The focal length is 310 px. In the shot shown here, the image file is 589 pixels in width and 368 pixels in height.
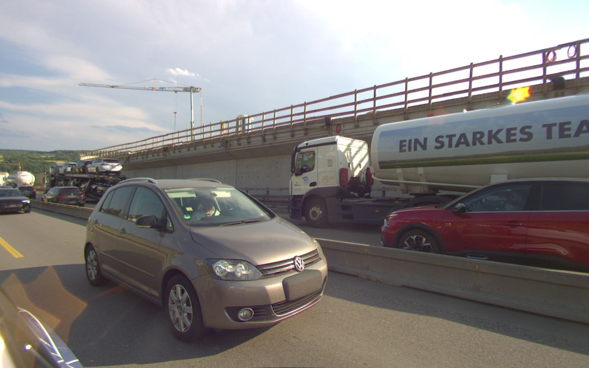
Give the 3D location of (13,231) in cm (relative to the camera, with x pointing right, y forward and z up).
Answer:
(-980, 1084, -167)

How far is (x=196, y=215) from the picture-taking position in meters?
5.35

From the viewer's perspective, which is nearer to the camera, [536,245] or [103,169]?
[536,245]

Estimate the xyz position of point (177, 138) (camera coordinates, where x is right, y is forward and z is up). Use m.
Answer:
(-10.65, 29.07, 4.14)

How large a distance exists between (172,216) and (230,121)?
1984 centimetres

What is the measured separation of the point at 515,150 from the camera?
6.74 meters

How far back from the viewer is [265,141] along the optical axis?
21.3 meters

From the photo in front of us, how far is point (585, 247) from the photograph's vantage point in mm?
3859

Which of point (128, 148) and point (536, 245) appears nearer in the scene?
point (536, 245)

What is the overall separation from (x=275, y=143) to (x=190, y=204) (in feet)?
51.2

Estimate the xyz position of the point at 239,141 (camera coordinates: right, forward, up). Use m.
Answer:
(-3.83, 23.20, 3.07)

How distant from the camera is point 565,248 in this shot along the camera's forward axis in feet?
13.0

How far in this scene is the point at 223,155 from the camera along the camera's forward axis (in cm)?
2506

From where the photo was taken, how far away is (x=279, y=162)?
71.9 ft

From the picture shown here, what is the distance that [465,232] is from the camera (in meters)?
4.75

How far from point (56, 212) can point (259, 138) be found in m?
13.0

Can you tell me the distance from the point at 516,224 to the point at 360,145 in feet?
21.4

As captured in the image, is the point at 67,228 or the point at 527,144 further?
the point at 67,228

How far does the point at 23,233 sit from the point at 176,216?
8.71 m

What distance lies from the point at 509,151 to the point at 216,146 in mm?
21470

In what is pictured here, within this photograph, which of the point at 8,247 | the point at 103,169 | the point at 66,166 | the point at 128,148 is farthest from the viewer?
the point at 128,148

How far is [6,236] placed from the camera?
9.57 m

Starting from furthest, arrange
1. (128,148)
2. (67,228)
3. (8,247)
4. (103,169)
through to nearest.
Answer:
(128,148), (103,169), (67,228), (8,247)
